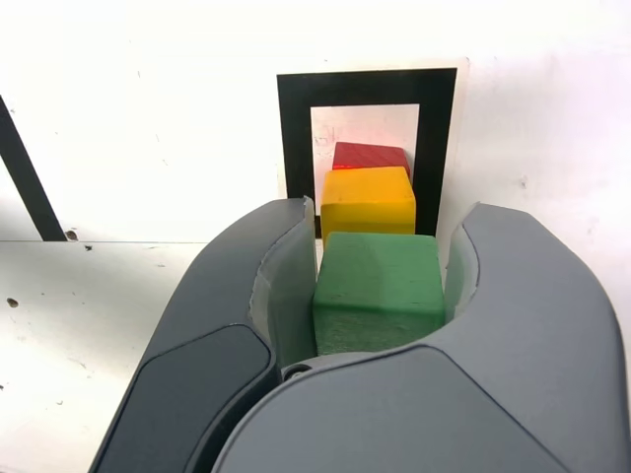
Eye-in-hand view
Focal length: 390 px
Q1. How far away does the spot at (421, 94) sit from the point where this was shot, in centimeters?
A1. 21.2cm

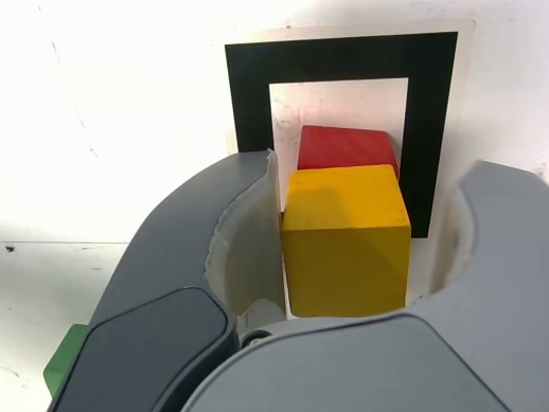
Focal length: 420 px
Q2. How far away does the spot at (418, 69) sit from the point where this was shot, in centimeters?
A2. 17.6cm

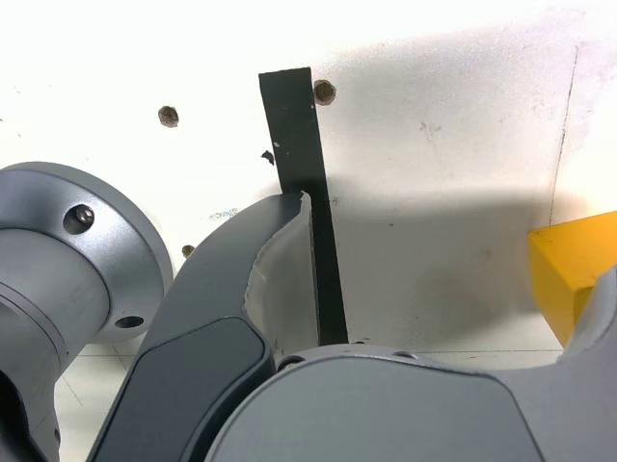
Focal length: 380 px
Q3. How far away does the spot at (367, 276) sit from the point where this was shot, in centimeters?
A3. 18.3cm

